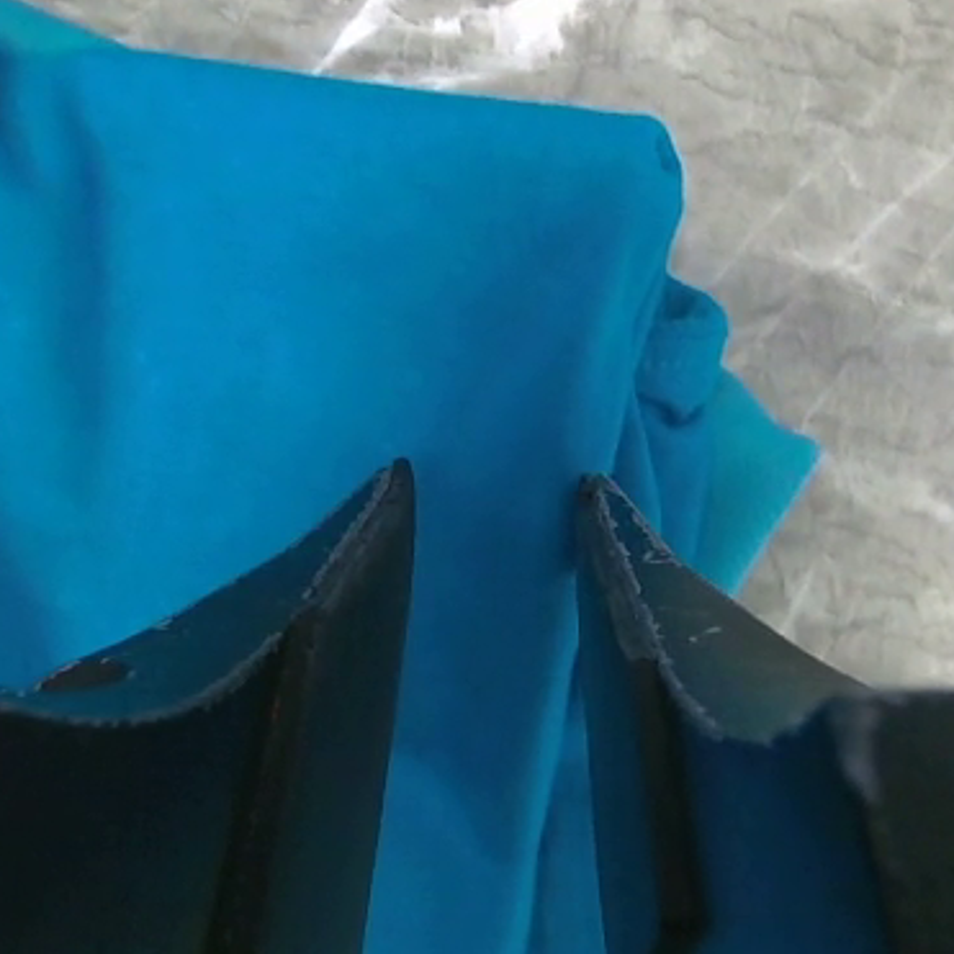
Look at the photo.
<question>Tell me whether the jaws would still fall short of the teal cloth at pixel (83, 309) once pushed 11 mm along their axis.</question>
<answer>yes</answer>
<question>For the next grasp on the teal cloth at pixel (83, 309), shift left or shift right?</question>
<answer>left</answer>
